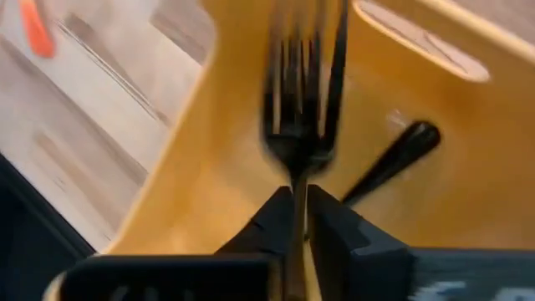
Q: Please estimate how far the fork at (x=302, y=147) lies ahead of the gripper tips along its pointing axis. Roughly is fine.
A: 3 centimetres
